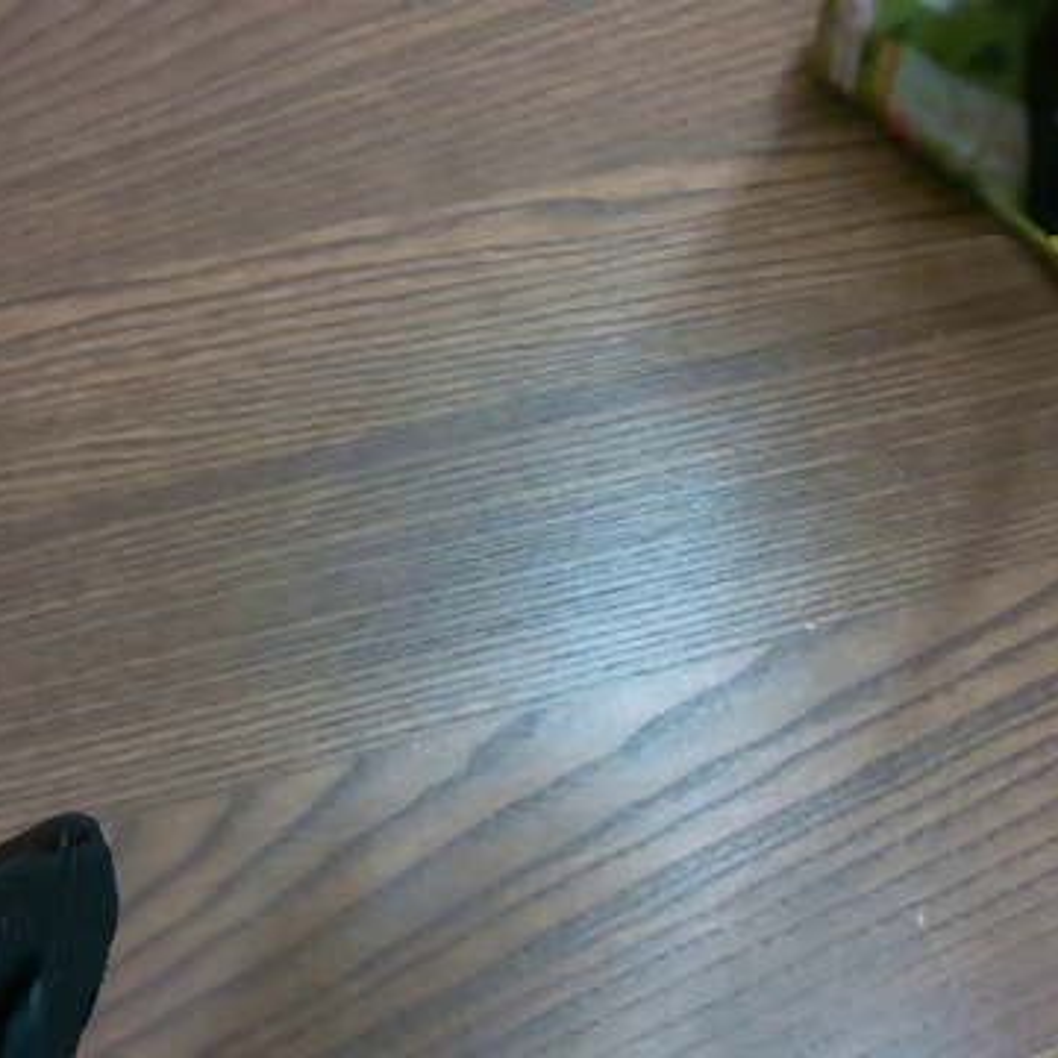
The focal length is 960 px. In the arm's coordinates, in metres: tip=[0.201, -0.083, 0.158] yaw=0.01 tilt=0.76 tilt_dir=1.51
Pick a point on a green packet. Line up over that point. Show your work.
Green packet: pixel (924, 57)
Going straight down, the gripper lands at: (553, 844)
Error right in the picture: about 0.106 m
Error up in the picture: about 0.226 m
Picture right, in the arm's axes = (cos(yaw), sin(yaw)) = (cos(0.01), sin(0.01)) = (1.000, 0.010)
Picture up, in the arm's axes = (-sin(yaw), cos(yaw)) = (-0.010, 1.000)
Move = error right * picture right + error up * picture up = 0.106 * (1.000, 0.010) + 0.226 * (-0.010, 1.000) = (0.104, 0.227) m
Goal = tip + move = (0.201, -0.083) + (0.104, 0.227) = (0.305, 0.144) m
Length of the move = sqrt(0.104^2 + 0.227^2) = 0.250 m
Lined up already (within 0.02 m)? 0.250 >= 0.02, so no
